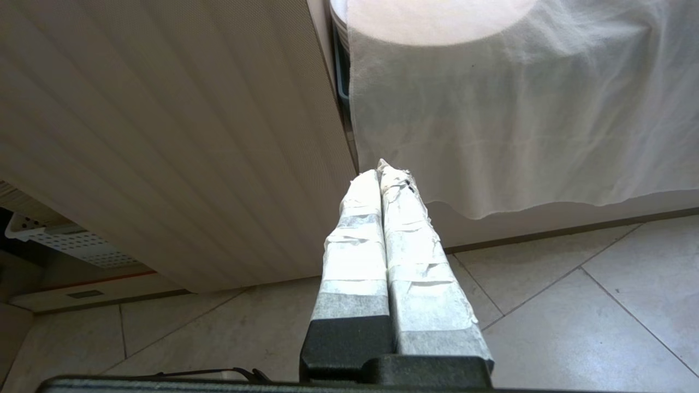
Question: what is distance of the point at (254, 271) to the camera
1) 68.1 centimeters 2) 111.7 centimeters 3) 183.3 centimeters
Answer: 1) 68.1 centimeters

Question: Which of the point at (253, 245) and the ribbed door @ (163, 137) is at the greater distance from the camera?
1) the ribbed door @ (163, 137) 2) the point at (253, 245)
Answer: 2) the point at (253, 245)

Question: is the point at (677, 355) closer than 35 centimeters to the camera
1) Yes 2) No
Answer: 2) No

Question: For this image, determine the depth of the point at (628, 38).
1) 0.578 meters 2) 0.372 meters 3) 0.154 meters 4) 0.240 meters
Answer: 2) 0.372 meters

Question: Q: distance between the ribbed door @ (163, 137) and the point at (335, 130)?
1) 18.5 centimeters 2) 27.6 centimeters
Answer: 1) 18.5 centimeters

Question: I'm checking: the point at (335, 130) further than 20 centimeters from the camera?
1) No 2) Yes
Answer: 2) Yes

